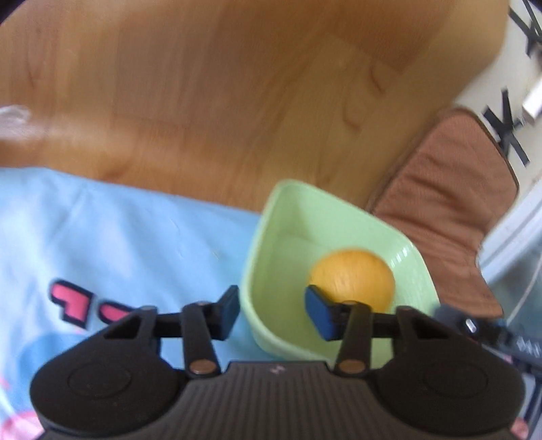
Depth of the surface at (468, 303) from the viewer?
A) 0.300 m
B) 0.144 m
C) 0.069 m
A
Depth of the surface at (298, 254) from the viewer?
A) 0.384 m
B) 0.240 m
B
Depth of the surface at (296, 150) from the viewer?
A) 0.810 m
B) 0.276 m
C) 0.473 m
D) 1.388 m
B
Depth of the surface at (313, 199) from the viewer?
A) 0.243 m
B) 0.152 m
A
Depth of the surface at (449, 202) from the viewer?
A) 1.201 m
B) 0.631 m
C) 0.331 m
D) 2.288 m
C
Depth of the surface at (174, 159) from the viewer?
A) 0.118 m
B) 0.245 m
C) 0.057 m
B
